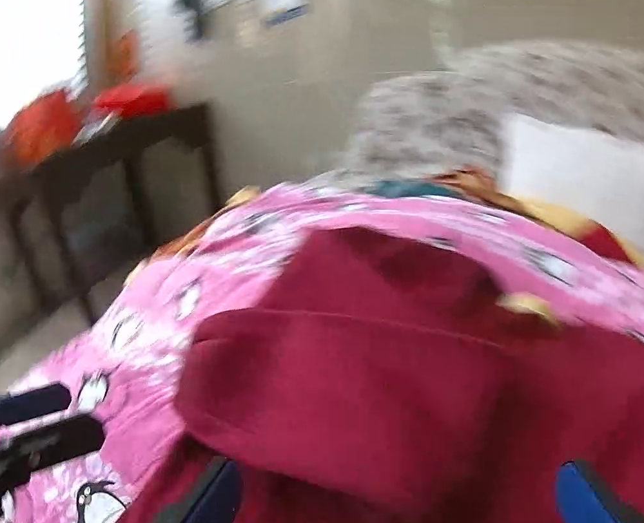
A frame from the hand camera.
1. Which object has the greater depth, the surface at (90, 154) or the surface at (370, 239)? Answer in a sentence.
The more distant is the surface at (90, 154).
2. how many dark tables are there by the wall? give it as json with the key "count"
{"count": 1}
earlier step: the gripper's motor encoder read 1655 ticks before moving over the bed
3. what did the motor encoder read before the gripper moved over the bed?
1655 ticks
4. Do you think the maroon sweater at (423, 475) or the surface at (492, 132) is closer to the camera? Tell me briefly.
Going with the maroon sweater at (423, 475).
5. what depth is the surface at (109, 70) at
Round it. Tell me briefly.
Maybe 1.89 m.
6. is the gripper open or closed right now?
it's open, with its two tips spread well apart.
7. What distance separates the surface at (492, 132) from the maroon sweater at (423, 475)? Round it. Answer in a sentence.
They're about 0.76 m apart.
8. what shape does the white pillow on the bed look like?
it looks roughly rectangular, though part of it is out of view.
